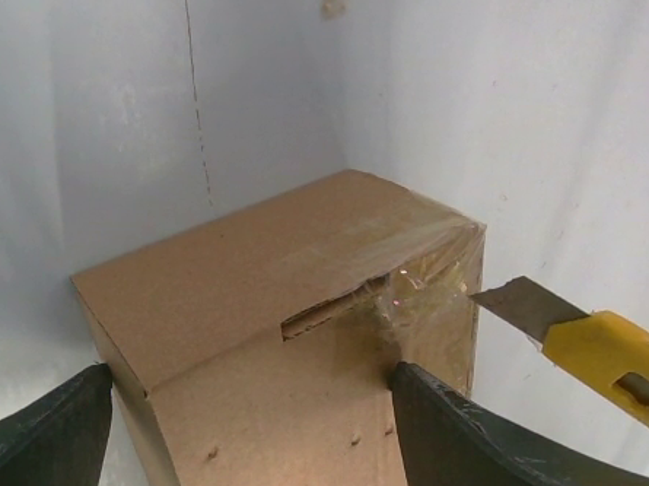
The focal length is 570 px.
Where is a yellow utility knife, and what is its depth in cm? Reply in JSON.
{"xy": [613, 356], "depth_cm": 12.6}
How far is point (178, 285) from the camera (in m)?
0.136
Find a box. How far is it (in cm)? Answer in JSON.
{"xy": [254, 332], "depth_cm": 12.0}
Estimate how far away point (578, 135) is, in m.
0.236
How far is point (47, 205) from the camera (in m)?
0.133
